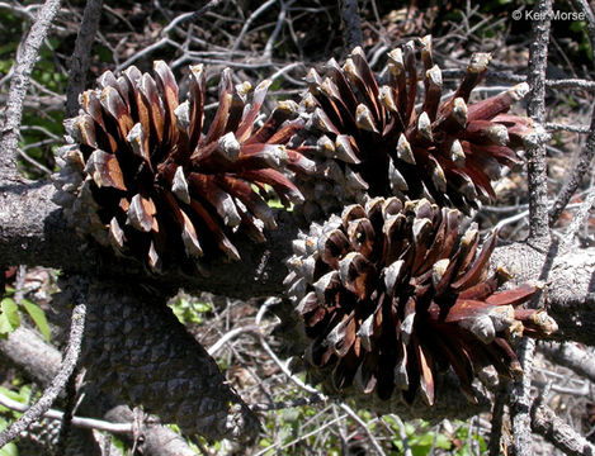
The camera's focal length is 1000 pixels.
Which of these two is further from the camera: pixel (420, 223), the green leaf located at (37, 317)? Return JSON.
Answer:
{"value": "green leaf located at (37, 317)"}
Give the depth of pixel (79, 338) relative to the camera. Give it in centimeters. Return JSON.
Answer:
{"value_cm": 38.0}
Camera distance of pixel (392, 119) in centimeters? Return JSON.
Answer:
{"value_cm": 38.3}
